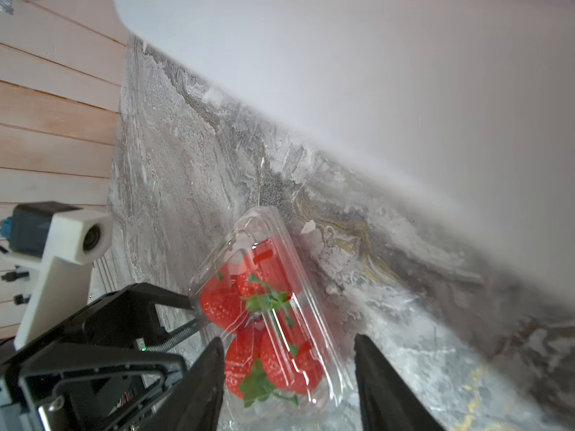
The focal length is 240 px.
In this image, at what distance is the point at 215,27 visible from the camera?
227 millimetres

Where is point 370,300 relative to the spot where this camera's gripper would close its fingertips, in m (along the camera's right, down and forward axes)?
(0.041, -0.007, 0.032)

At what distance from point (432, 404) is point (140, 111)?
451 millimetres

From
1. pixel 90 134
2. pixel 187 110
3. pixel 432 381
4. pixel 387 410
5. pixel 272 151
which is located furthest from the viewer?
pixel 90 134

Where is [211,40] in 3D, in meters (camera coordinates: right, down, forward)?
(-0.073, -0.158, 0.232)

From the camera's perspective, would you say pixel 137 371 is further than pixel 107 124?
No

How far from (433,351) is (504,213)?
0.062 metres

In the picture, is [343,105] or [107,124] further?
[107,124]

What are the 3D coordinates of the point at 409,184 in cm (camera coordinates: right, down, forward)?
(5.8, -1.4, 11.4)

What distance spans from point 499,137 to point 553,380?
0.273 feet

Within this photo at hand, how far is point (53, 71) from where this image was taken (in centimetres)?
40.9

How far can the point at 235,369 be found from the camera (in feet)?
0.271

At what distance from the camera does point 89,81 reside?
44.0cm

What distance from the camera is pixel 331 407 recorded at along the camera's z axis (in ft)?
0.467

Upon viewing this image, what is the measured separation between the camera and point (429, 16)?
10.7 centimetres

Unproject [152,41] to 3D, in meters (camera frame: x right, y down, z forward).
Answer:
(-0.188, -0.227, 0.337)

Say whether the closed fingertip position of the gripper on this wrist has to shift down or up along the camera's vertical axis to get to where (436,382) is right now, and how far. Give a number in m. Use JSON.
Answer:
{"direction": "down", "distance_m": 0.020}

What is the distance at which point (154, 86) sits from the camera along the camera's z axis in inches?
13.08

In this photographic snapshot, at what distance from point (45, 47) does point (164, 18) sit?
0.248m

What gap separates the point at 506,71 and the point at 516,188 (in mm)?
42

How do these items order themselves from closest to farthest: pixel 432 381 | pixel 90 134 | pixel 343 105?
pixel 432 381 < pixel 343 105 < pixel 90 134

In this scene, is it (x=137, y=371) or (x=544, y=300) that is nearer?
(x=544, y=300)

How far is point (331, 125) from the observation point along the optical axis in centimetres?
14.3

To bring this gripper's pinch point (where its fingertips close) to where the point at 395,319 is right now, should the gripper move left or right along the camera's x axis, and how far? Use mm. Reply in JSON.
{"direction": "right", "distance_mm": 51}

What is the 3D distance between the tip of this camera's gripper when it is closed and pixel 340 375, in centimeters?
6.1

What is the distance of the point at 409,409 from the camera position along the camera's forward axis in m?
0.061

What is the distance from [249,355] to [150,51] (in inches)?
15.40
